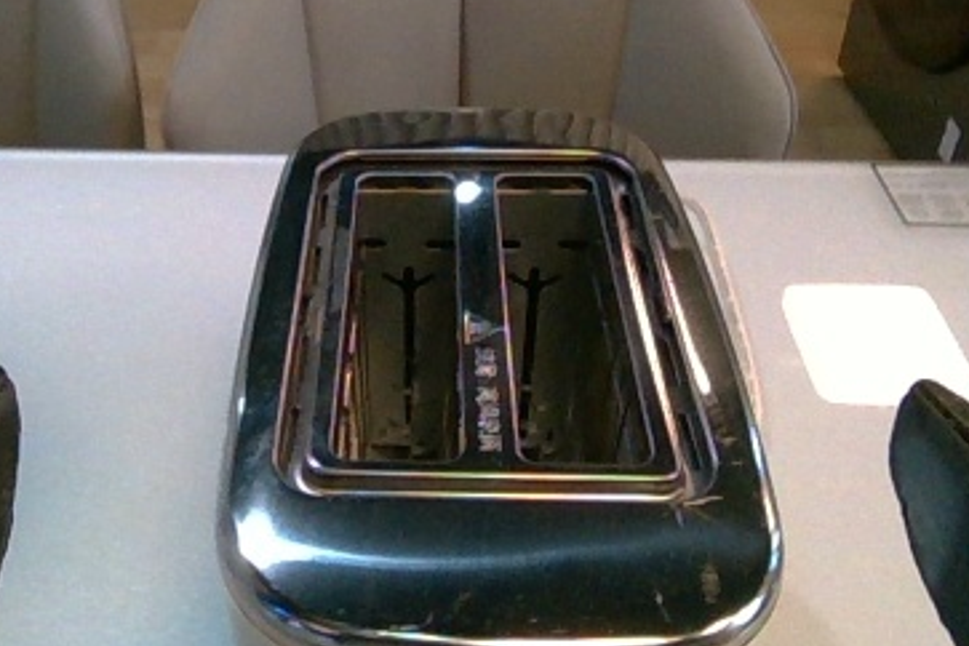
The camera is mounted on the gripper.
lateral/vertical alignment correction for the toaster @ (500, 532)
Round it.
Right by 3 cm; down by 15 cm.
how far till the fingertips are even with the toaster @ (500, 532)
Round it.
Approx. 12 cm.
